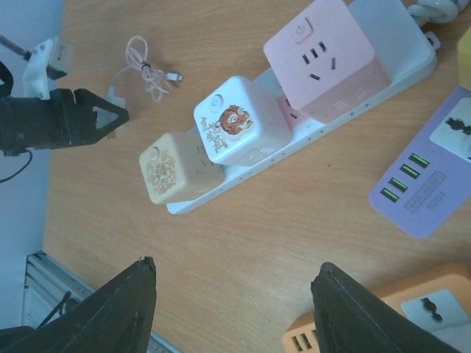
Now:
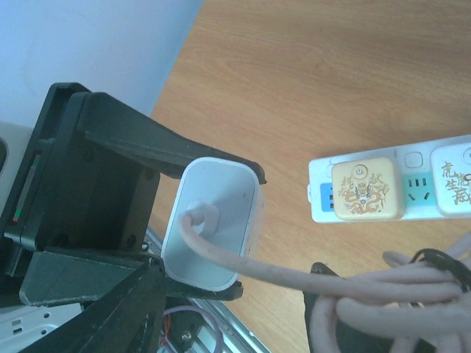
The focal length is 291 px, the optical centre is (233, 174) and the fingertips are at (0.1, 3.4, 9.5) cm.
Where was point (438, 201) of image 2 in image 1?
[208, 156]
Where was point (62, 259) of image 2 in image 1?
out of view
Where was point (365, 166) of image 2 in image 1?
[156, 147]
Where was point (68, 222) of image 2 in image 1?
out of view
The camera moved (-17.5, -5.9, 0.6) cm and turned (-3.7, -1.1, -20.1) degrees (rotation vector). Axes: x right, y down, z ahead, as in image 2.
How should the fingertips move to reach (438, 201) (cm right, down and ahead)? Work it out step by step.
Same point in image 1: (208, 156)
Lens distortion: small
Without the rotation = (208, 156) rotated by (3.7, 1.1, 20.1) degrees = (224, 131)
Parallax in x = 224 - 438 = -214 px
Pixels from centre = 224 - 233 = -9 px
Depth = (focal length × move right - pixels from centre × move ahead) / parallax = (291 × (-17.5) - (-9) × 0.6) / (-214) = (-5092.5 - (-5.4)) / (-214) = -5087.1 / (-214) = 23.8 cm
Right of the camera ≈ 17.1 cm
Down from the camera ≈ 2.3 cm
Offset = (right, down, depth) - fingertips = (17.1, 2.3, 23.8) - (0.1, 3.4, 9.5) = (17.0, -1.1, 14.3) cm
Between the fingers? no
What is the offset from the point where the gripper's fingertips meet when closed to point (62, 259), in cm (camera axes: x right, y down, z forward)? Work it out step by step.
Same point in image 1: out of view, so can't triangulate
Depth by eye ≈ 10.8 cm
Right of the camera = (x - centre x) × depth / focal length = (62 - 233) × 10.8 / 291 = -6.3 cm
Down from the camera = (y - centre y) × depth / focal length = (259 - 174) × 10.8 / 291 = 3.2 cm
Offset = (right, down, depth) - fingertips = (-6.3, 3.2, 10.8) - (0.1, 3.4, 9.5) = (-6.4, -0.2, 1.3) cm
Between the fingers? no
